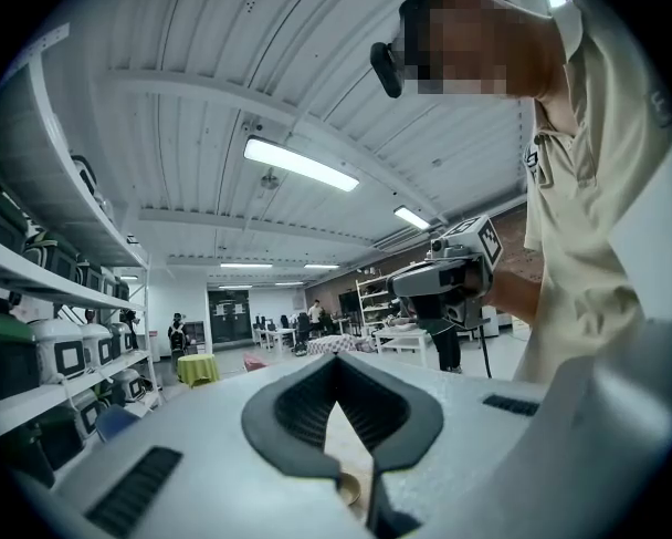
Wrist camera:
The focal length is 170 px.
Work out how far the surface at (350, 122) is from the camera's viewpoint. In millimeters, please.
1322
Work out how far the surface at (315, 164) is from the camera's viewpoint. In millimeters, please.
1391
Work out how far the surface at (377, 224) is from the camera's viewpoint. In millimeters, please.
3669
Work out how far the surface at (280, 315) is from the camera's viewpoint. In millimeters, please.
5003
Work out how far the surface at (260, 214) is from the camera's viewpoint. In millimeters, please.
2579
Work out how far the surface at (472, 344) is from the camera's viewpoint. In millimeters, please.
2641
